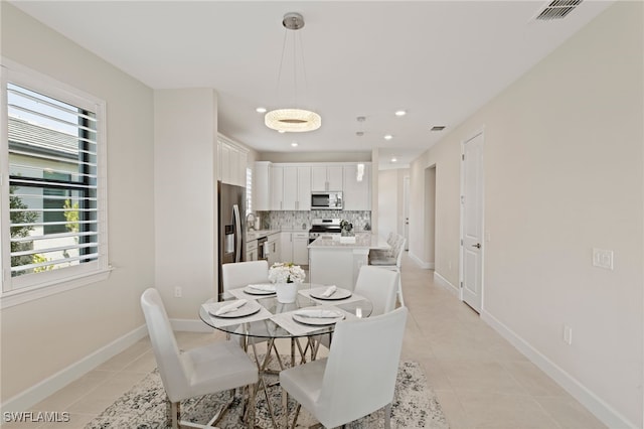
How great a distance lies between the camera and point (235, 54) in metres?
2.87

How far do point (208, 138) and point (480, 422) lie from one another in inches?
139

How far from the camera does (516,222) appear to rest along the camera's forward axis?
333 centimetres

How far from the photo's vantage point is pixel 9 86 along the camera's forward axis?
2.19 metres

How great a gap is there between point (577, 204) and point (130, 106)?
4079 mm

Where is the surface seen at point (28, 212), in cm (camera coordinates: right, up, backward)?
(-205, 1, -231)

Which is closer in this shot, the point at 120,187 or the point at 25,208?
the point at 25,208

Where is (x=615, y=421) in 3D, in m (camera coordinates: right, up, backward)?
(1.84, -1.29, -2.06)

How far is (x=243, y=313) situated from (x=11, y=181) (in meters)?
1.79

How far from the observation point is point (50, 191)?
252 cm

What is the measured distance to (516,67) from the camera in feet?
10.0

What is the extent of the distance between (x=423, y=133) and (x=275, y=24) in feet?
12.6

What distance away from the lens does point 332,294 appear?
8.03ft

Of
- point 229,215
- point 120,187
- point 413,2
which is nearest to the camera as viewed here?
point 413,2

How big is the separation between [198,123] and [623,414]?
14.0 ft

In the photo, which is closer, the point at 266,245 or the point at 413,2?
the point at 413,2

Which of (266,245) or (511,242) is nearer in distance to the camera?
(511,242)

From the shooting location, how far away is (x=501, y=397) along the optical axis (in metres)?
2.44

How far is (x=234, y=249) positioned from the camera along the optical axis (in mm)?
4254

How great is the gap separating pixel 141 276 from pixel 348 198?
4.68 metres

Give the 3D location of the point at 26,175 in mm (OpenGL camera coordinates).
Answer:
(-2066, 271, -2307)

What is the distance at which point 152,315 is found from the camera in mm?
1721

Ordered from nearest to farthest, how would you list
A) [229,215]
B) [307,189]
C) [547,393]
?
[547,393] → [229,215] → [307,189]
